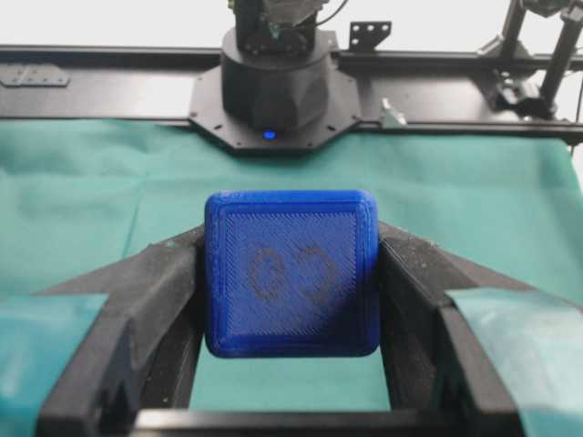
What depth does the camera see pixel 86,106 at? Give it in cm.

Roughly 71.2 cm.

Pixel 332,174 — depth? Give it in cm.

The depth is 61.8 cm.

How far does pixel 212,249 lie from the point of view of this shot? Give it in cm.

About 14.3 cm.

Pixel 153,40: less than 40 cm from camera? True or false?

false

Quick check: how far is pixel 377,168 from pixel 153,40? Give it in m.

0.409 m or so.

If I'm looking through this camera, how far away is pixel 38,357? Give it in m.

Its depth is about 0.088 m.

